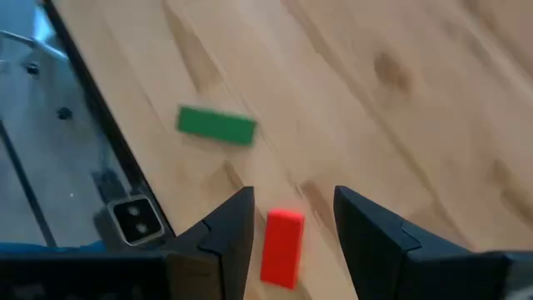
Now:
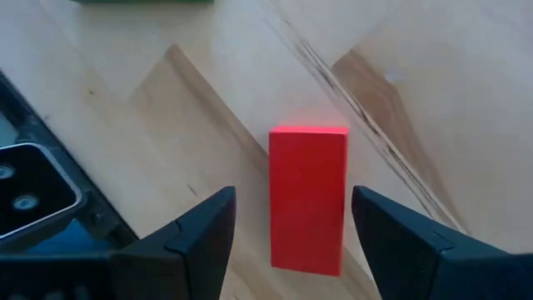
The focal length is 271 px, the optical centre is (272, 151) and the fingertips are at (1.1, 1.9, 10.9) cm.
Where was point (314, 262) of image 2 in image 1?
[281, 280]
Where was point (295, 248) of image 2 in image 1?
[273, 271]
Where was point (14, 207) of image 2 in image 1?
[137, 230]
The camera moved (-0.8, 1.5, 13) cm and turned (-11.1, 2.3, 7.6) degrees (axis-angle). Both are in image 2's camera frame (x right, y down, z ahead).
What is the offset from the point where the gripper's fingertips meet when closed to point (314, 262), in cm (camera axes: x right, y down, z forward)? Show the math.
Match in image 1: (281, 280)
Lens distortion: small
Corrected for the turn = (281, 280) rotated by (11.1, -2.3, -7.6) degrees = (282, 219)
Parallax in y = 219 - 262 = -43 px
Pixels from centre = 219 - 151 = 68 px
Depth = (focal length × move down - pixels from centre × move ahead) / parallax = (271 × 1.5 - 68 × 13) / (-43) = (406.5 - 884) / (-43) = -477.5 / (-43) = 11.1 cm
Right of the camera = (x - centre x) × depth / focal length = (314 - 272) × 11.1 / 271 = 1.7 cm
Down from the camera = (y - centre y) × depth / focal length = (262 - 151) × 11.1 / 271 = 4.5 cm
From the fingertips = (right, down, depth) - fingertips = (1.7, 4.5, 11.1) - (1.1, 1.9, 10.9) = (0.6, 2.6, 0.2) cm
Between the fingers? no
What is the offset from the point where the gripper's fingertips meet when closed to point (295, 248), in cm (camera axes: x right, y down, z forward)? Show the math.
Match in image 1: (273, 271)
Lens distortion: small
Corrected for the turn = (273, 271) rotated by (11.1, -2.3, -7.6) degrees = (274, 212)
Parallax in y = 212 - 248 = -36 px
Pixels from centre = 212 - 151 = 61 px
Depth = (focal length × move down - pixels from centre × move ahead) / parallax = (271 × 1.5 - 61 × 13) / (-36) = (406.5 - 793) / (-36) = -386.5 / (-36) = 10.7 cm
Right of the camera = (x - centre x) × depth / focal length = (295 - 272) × 10.7 / 271 = 0.9 cm
Down from the camera = (y - centre y) × depth / focal length = (248 - 151) × 10.7 / 271 = 3.8 cm
From the fingertips = (right, down, depth) - fingertips = (0.9, 3.8, 10.7) - (1.1, 1.9, 10.9) = (-0.2, 1.9, -0.2) cm
Between the fingers? no
